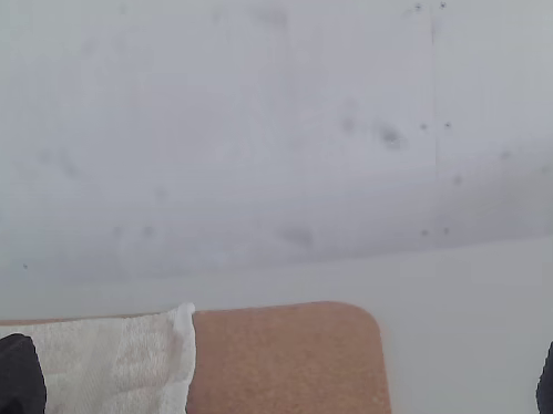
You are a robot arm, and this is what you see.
Q: From this vantage point, how far off is the point at (462, 151)?
A: The depth is 26.1 inches.
Q: Of the point at (296, 325) and the point at (425, 233), which sits deeper in the scene?
A: The farther one is the point at (425, 233).
Q: Please tell me the depth of the point at (108, 154) as seen from the camera.
A: 26.0 inches from the camera.
Q: between the point at (418, 199) and the point at (475, 12) which is further from camera
A: That would be the point at (418, 199).
Q: i need the depth for the point at (227, 4)
A: Its depth is about 22.8 inches.
